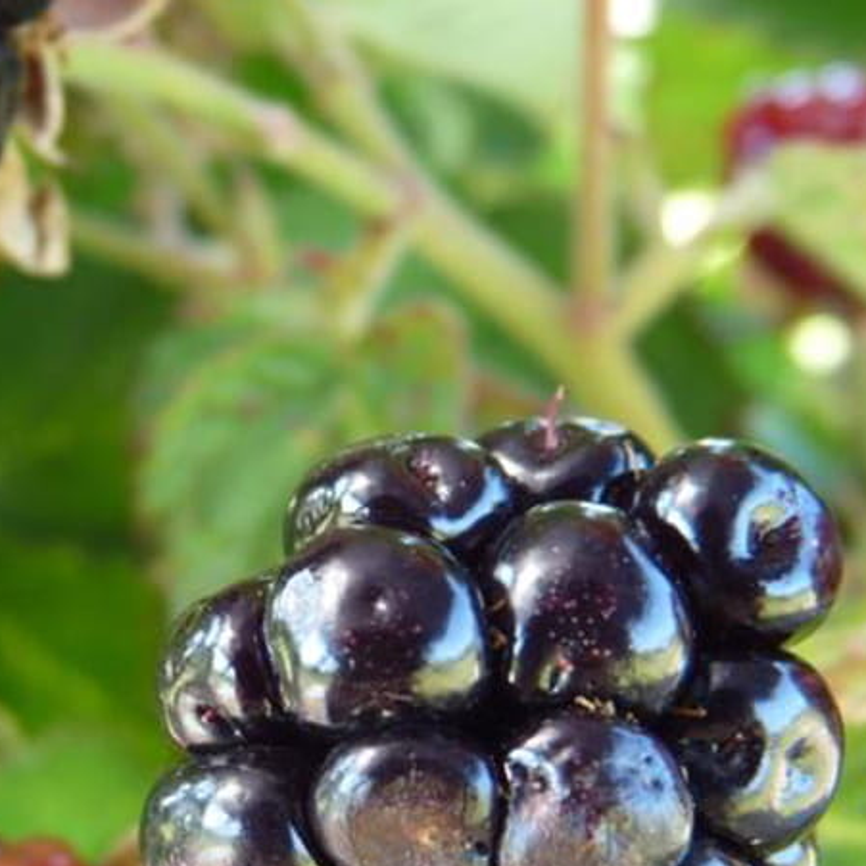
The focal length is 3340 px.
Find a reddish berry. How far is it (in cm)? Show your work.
Location: (832, 123)
Edges: (780, 283), (853, 68)
Size in the image = √((853 - 780)² + (283 - 68)²) = 227 px
Actual size ≈ 1.1 cm
Depth = focal length × actual size / size in the image = 3340 × 1.1 / 227 = 16.2 cm
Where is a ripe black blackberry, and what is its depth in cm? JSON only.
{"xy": [505, 778], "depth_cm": 9.2}
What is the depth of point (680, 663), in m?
0.092
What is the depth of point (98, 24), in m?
0.115
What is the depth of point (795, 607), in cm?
9.4
